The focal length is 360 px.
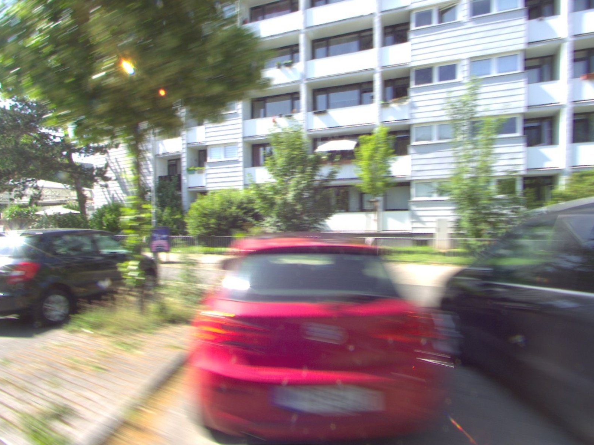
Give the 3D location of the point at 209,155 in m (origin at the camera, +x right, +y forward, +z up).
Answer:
(-5.34, 22.24, 3.96)

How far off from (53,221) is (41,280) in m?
22.8

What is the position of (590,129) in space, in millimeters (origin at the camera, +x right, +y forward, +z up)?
(12919, 16499, 3916)

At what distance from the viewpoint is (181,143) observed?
17.1 ft

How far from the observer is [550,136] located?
17.3 m

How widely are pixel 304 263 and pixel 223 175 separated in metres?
20.0

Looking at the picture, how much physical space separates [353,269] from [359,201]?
702 inches

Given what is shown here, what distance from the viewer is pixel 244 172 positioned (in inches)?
841

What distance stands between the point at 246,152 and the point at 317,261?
782 inches

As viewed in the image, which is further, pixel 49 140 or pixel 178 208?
pixel 49 140

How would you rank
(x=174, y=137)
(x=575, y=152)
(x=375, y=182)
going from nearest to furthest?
1. (x=174, y=137)
2. (x=375, y=182)
3. (x=575, y=152)

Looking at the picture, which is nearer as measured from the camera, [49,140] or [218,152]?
[218,152]

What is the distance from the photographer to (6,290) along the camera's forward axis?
16.9 feet

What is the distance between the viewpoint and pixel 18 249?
5.64 m

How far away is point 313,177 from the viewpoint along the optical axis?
14249mm

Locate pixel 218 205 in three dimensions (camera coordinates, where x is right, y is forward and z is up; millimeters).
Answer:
(-3425, 15779, 693)

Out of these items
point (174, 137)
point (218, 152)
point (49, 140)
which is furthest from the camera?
point (49, 140)

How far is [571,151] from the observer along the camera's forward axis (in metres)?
15.9

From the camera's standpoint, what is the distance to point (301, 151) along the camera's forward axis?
14.6 meters

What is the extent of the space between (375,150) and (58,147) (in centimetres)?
1869

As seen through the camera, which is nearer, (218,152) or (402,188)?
(402,188)

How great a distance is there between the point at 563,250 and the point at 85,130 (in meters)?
5.16

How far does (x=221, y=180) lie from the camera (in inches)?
858
